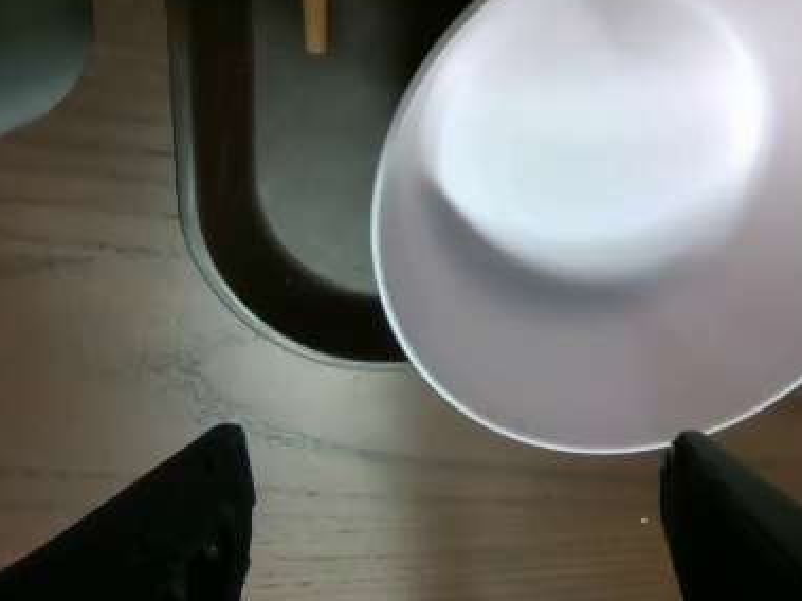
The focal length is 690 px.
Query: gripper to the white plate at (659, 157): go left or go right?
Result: right
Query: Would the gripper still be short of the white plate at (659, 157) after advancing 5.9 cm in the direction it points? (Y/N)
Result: Y
